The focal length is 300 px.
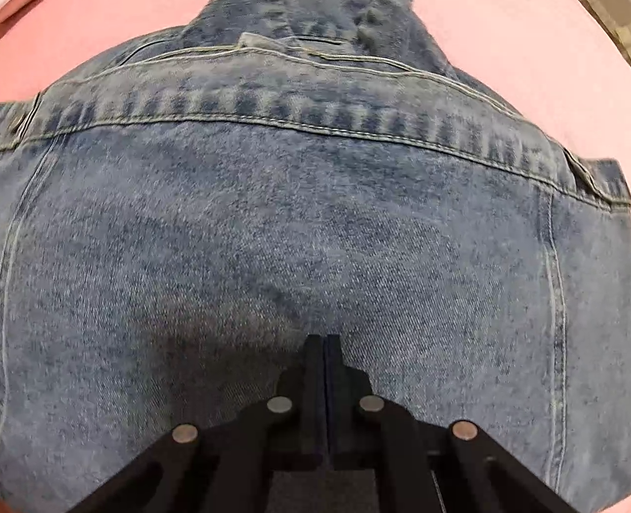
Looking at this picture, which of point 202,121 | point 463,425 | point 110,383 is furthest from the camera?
point 202,121

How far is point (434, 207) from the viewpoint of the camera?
140 millimetres

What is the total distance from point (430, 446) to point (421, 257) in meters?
0.089

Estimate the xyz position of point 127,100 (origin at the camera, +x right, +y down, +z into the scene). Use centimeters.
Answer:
(-10.7, -9.0, 13.0)

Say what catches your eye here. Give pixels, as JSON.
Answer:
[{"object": "pink sheet", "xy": [539, 49]}]

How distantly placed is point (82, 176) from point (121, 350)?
96 millimetres

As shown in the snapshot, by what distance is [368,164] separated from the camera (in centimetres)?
13.8

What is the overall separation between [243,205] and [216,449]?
97mm

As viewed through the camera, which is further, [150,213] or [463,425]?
[150,213]

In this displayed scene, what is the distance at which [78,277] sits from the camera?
0.113 meters

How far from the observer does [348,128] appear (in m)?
0.138

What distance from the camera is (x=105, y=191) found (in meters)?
0.122

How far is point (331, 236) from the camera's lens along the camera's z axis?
0.131 m

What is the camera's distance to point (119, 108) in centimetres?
12.9

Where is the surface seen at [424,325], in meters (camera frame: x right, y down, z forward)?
(0.049, 0.031, 0.127)

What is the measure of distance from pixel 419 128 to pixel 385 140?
0.070ft

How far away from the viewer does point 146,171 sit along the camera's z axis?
0.127 meters

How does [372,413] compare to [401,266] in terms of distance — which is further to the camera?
[401,266]
